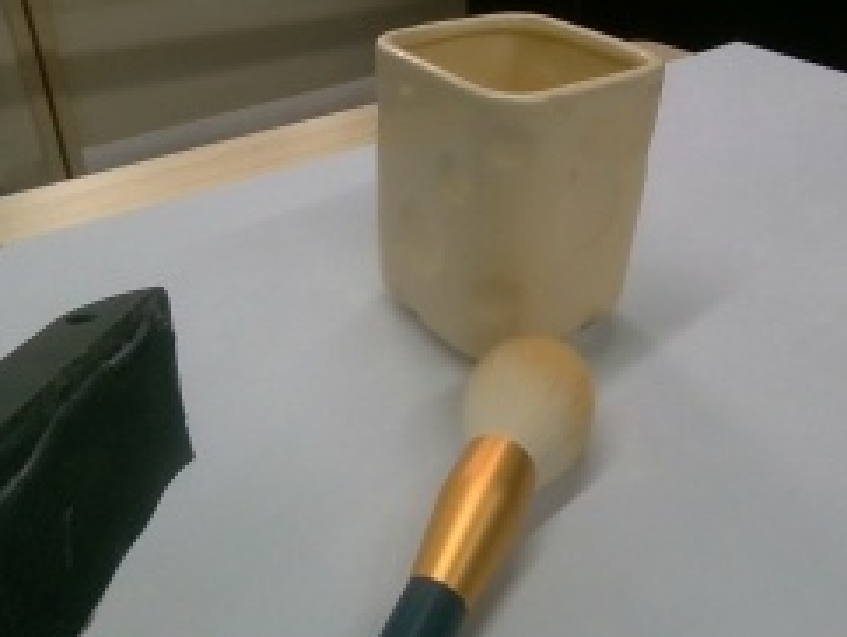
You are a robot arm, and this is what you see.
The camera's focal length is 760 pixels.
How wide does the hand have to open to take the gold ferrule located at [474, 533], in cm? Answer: 2.4 cm
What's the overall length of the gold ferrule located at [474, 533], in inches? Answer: 1.7 in
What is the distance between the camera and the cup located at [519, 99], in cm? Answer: 22.5 cm
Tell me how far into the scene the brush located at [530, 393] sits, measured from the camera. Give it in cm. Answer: 22.6 cm
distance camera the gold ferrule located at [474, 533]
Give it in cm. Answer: 19.8 cm
